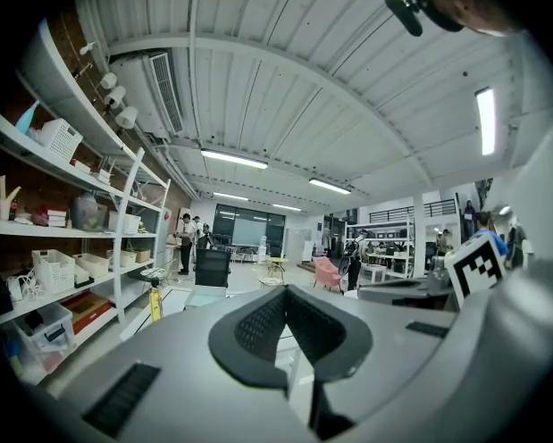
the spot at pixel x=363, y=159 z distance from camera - 2.31 metres
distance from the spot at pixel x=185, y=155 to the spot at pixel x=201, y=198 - 2.24 metres
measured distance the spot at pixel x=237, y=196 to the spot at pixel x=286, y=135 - 3.21 metres
